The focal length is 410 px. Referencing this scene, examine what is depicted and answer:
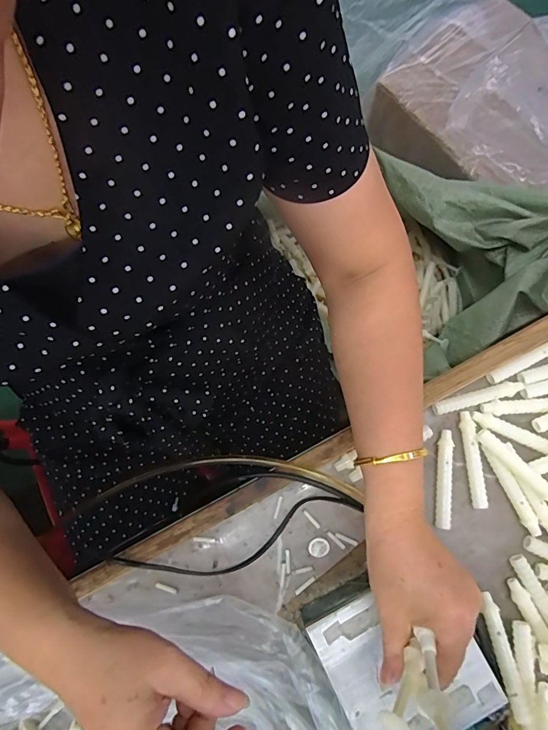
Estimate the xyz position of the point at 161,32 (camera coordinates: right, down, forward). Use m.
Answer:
(-0.046, -0.136, 0.169)

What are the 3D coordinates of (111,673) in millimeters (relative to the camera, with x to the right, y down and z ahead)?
(-95, 181, 241)

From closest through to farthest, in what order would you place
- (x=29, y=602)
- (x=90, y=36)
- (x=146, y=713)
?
(x=90, y=36) → (x=146, y=713) → (x=29, y=602)

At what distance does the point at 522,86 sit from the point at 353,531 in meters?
0.729

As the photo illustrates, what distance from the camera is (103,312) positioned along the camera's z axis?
0.721 feet

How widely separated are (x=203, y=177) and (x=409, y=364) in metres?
0.208

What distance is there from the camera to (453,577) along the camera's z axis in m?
0.285

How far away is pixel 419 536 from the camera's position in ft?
0.987

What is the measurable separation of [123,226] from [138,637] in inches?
9.75

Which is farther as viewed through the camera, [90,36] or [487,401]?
[487,401]

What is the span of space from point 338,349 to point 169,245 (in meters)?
0.180

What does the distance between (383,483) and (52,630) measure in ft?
0.789

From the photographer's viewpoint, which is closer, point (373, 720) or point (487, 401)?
point (373, 720)

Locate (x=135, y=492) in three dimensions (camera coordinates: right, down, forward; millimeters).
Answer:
(-165, 153, 493)

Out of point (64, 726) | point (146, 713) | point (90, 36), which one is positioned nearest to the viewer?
point (90, 36)

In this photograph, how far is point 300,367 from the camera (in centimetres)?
50.6

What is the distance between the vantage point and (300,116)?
221 mm

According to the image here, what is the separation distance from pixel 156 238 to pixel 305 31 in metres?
0.118

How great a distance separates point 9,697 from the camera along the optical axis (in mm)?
342

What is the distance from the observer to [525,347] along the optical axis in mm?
427

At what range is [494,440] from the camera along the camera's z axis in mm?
403

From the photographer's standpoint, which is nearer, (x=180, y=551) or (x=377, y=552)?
(x=377, y=552)

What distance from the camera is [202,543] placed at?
1.315 ft
